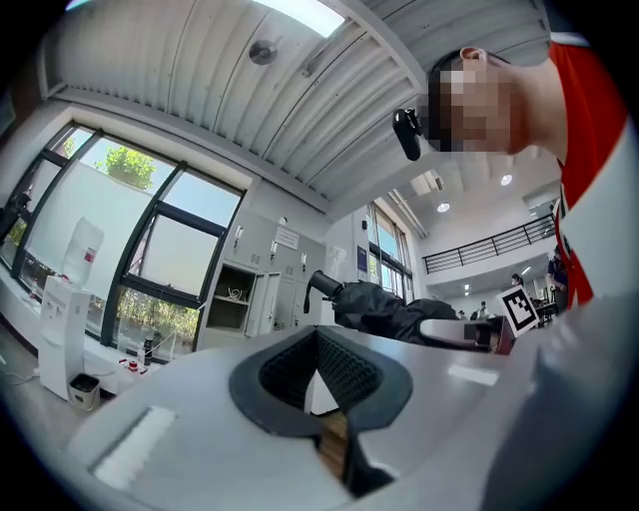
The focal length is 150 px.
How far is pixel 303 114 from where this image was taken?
1.250 meters

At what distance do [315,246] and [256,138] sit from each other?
59.60 inches

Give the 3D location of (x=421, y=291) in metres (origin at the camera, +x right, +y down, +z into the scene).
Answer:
(4.046, 1.491, 5.158)

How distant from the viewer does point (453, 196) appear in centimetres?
451.3

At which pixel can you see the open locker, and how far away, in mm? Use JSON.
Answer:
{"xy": [228, 300], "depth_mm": 902}

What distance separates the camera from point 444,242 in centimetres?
542.0

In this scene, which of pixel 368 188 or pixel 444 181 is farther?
pixel 444 181

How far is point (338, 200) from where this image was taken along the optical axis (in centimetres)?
228.1

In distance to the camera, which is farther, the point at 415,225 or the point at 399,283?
the point at 415,225

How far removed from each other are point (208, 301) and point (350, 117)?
2078mm

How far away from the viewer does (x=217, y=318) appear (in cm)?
106.0

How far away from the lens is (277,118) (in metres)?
1.278

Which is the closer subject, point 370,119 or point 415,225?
point 370,119

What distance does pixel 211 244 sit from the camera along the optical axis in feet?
5.004

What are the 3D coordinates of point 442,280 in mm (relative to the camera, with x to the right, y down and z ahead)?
(5137, 1117, 5166)

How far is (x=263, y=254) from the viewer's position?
1.103 metres

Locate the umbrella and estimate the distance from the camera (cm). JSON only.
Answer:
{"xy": [389, 310], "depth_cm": 19.9}

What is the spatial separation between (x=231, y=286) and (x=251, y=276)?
192 mm

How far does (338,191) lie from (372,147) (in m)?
0.825
